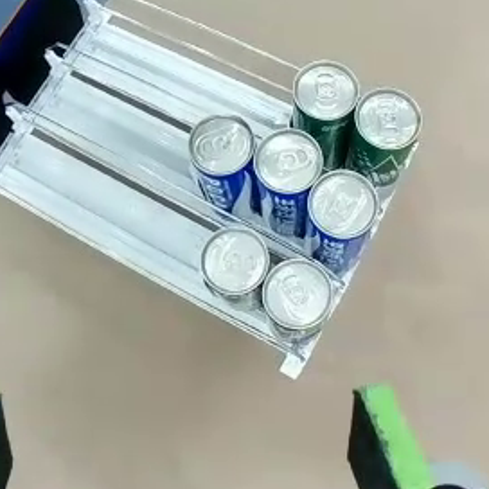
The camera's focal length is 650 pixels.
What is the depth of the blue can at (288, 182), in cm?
47.6
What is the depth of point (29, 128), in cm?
67.3
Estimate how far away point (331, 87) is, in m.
0.488
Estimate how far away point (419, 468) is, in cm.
10.8
